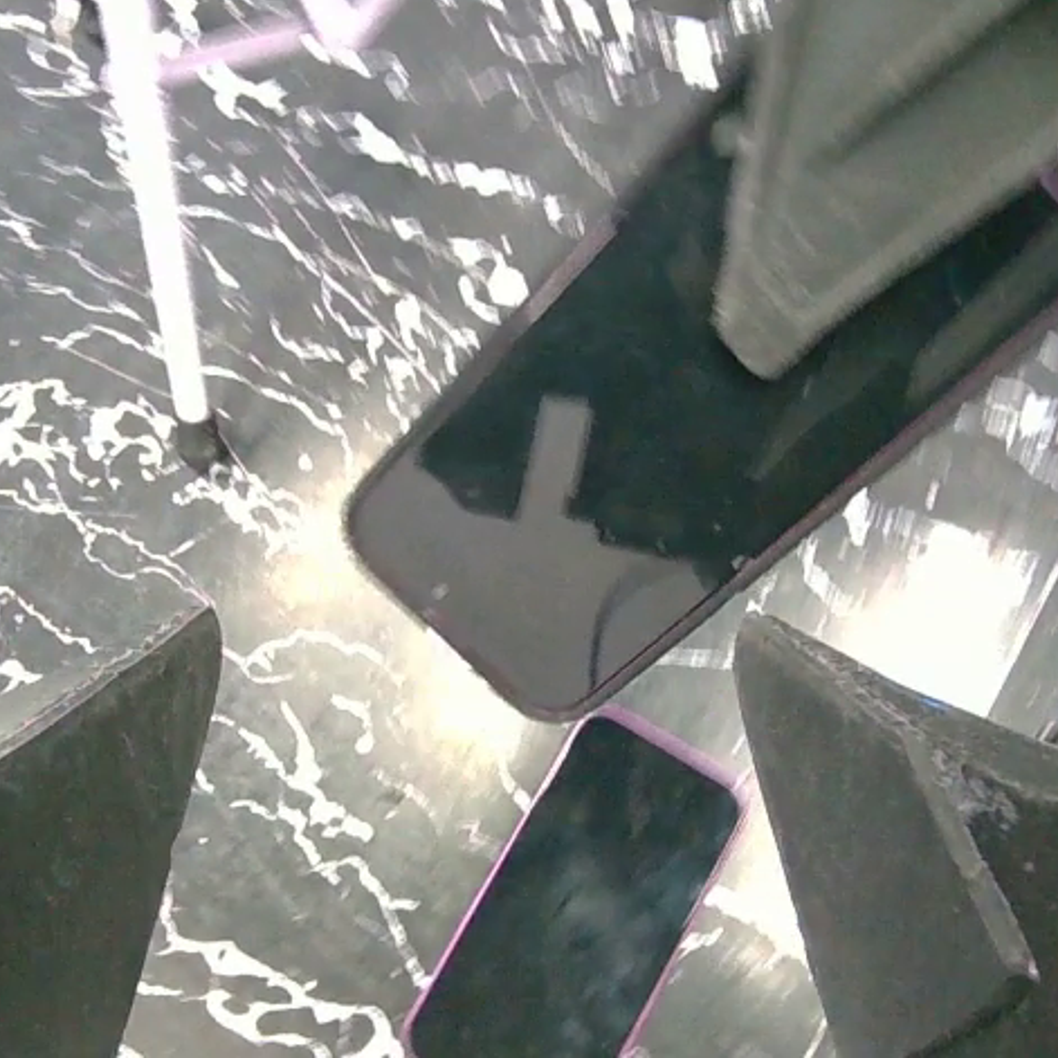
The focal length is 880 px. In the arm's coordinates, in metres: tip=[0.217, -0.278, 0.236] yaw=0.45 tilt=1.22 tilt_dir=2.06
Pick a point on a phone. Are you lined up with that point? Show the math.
Phone: at (555, 962)
Going straight down, the gripper lands at: (505, 689)
Offset right in the image ≈ 0.006 m
Offset up in the image ≈ -0.076 m
Image right, in the arm's axes = (cos(yaw), sin(yaw)) = (cos(0.45), sin(0.45)) = (0.900, 0.435)
Image up, in the arm's axes = (-sin(yaw), cos(yaw)) = (-0.435, 0.900)
Move = offset right · image right + offset up · image up = 0.006 · (0.900, 0.435) + (-0.076) · (-0.435, 0.900) = (0.038, -0.066) m
Target = tip + move = (0.217, -0.278) + (0.038, -0.066) = (0.255, -0.344) m
Distance to move = √(0.038² + (-0.066)²) = 0.076 m
Lined up (within 0.02 m)? 0.076 ≥ 0.02, so no
